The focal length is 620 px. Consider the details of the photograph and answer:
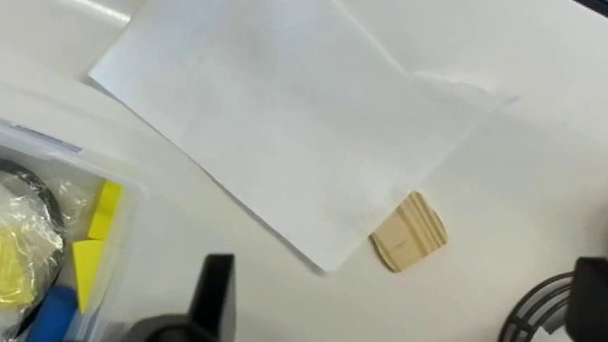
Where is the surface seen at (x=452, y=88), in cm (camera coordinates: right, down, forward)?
(12.9, -7.1, 55.5)

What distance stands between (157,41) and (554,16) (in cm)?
33.6

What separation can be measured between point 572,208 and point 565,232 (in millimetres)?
26

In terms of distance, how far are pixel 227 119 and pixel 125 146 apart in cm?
8.9

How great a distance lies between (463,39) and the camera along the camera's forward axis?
1.788ft

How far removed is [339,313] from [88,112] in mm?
297

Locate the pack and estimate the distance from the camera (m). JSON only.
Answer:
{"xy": [6, 266], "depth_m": 0.497}

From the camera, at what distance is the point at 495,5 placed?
1.775 feet

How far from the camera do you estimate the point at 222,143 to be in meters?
0.53

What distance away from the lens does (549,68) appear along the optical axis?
56.7 centimetres

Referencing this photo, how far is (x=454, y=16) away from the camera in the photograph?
538 millimetres

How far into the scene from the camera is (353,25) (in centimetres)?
52.5

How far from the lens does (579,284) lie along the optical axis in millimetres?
155

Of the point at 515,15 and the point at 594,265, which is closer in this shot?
the point at 594,265

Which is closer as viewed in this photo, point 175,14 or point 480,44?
point 175,14

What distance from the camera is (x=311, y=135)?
1.786ft

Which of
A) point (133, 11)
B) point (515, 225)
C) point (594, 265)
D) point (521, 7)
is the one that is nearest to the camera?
point (594, 265)

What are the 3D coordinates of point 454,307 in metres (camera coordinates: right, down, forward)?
(0.152, 0.138, 0.624)
